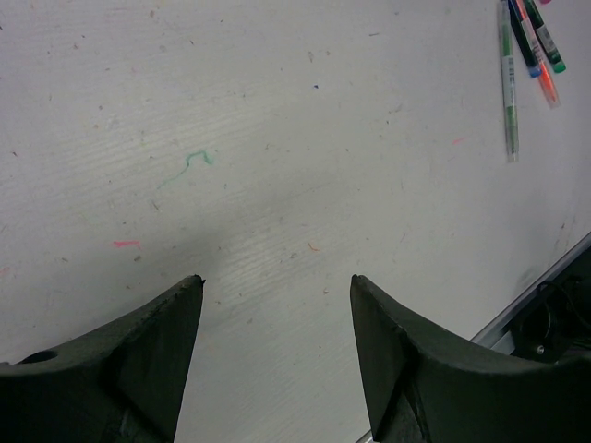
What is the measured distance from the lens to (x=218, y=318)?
213 mm

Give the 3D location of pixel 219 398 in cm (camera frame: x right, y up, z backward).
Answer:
(-4.9, -10.4, -21.3)

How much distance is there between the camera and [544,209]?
384 millimetres

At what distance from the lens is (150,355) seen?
0.094 metres

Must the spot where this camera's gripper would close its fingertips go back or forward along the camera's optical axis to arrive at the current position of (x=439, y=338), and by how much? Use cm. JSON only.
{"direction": "back", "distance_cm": 6.2}

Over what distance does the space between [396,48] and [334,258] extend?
0.173 metres

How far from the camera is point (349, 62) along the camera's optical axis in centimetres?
25.9

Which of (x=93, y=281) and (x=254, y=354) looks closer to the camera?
(x=93, y=281)

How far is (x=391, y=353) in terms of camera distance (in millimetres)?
91

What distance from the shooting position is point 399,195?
0.283 meters

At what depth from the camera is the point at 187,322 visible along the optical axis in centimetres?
12.9

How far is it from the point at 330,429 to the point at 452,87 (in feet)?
0.965

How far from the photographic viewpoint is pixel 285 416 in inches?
9.22

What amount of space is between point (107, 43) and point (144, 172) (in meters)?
0.068

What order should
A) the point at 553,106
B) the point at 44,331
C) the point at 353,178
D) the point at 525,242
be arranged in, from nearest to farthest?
the point at 44,331 < the point at 353,178 < the point at 525,242 < the point at 553,106

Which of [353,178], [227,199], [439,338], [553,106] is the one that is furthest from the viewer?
[553,106]

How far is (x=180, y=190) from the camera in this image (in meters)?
0.203

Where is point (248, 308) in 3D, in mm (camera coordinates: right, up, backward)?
(-32, -52, -222)

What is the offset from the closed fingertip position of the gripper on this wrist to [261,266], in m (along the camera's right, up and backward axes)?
(-0.017, -0.002, -0.078)

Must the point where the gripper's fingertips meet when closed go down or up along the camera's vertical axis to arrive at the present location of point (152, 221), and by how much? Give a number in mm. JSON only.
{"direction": "up", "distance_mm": 26}

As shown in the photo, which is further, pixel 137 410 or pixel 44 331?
pixel 44 331

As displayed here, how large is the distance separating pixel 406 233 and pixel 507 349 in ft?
0.582

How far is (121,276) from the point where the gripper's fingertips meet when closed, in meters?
0.095

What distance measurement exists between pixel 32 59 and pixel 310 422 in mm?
263

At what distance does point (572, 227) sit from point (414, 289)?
25.8 centimetres

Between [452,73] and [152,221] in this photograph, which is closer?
[152,221]

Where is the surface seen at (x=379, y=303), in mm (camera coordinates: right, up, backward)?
(24, -24, -112)
